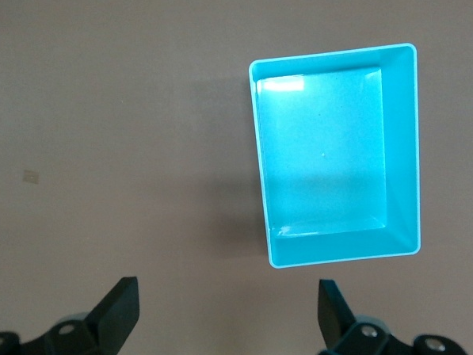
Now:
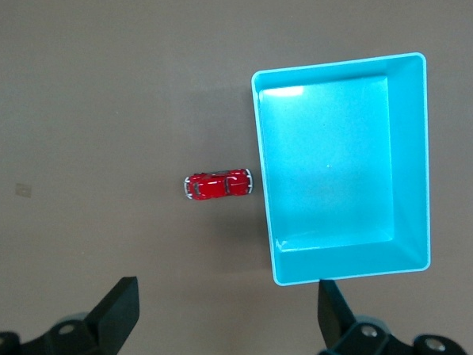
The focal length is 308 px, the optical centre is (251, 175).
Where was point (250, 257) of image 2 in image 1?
[248, 243]
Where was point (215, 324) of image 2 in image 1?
[213, 307]
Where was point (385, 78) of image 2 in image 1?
[379, 69]
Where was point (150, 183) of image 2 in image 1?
[152, 170]
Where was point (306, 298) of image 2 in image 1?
[301, 282]
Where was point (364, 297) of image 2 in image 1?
[357, 282]
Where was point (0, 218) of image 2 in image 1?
[9, 203]
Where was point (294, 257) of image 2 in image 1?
[290, 243]
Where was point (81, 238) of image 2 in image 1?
[85, 222]
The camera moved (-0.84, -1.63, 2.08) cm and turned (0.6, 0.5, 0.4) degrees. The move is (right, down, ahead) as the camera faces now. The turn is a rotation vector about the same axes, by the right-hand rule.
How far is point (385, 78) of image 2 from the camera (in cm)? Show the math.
Match in image 1: (379, 69)
Lens distortion: small
Without the rotation = (379, 69) rotated by (-0.6, -0.5, -0.4) degrees = (375, 72)
Shift in x = 375 − 385 = -10 px
Pixels from centre = 375 − 251 = 124 px
Depth = (focal length × move right − pixels from centre × move ahead) ÷ shift = (308 × (-0.84) − 124 × 2.08) ÷ (-10) = (-258.72 − 257.92) ÷ (-10) = -516.64 ÷ (-10) = 51.7 cm
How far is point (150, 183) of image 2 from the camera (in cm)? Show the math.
Match in image 1: (152, 170)
Lens distortion: small
Without the rotation = (152, 170) rotated by (-0.6, -0.5, -0.4) degrees = (149, 174)
Shift in y = 174 − 183 = -9 px, too small to triangulate
Estimated depth ≈ 54.5 cm
